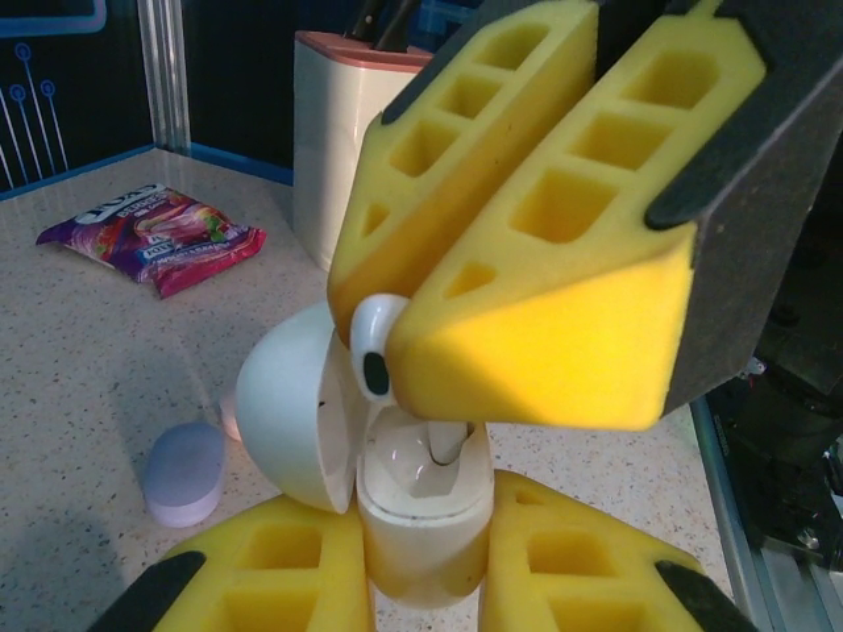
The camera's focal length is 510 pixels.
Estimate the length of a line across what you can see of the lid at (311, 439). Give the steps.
Actual span ≈ 2.7 cm
Endpoints: (270, 331), (338, 511)
Apparent span = sqrt((338 - 270)^2 + (511 - 331)^2) = 192 px
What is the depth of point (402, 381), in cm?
6.4
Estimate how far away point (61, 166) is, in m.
0.62
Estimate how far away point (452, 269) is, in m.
0.06
